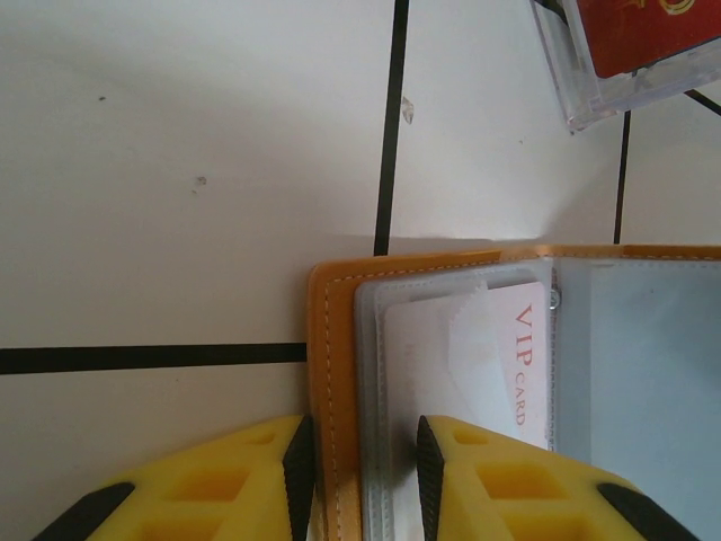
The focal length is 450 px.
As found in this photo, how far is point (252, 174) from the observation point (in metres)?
0.085

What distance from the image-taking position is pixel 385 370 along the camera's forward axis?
9.1 centimetres

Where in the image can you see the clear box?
[575,79]

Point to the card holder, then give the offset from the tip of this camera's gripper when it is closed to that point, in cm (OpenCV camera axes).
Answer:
[451, 373], offset (1.9, -1.2, 0.6)

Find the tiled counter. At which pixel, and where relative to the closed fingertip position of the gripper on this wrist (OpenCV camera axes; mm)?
[170,169], offset (-34, -52, -16)

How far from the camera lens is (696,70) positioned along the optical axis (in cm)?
11.9

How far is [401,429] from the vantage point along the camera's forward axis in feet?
0.307

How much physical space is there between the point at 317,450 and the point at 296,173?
0.056m

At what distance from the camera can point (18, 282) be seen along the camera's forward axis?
0.067 m

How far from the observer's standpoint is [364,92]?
0.097 metres

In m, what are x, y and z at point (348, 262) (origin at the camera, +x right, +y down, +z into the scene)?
(-0.002, -0.002, 0.091)

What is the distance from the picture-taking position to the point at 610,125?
0.149m

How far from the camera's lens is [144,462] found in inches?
3.08

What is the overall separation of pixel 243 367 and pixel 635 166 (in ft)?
0.503

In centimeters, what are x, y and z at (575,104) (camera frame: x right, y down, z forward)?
(6.6, -5.2, 13.6)

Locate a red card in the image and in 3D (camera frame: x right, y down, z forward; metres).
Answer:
(642,34), at (0.077, -0.065, 0.119)

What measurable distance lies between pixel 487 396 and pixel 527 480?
0.122ft

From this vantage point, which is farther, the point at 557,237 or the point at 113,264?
the point at 557,237

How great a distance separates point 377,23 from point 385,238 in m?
0.048

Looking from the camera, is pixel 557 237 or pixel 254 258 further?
pixel 557 237

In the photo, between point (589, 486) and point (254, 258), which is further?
point (254, 258)
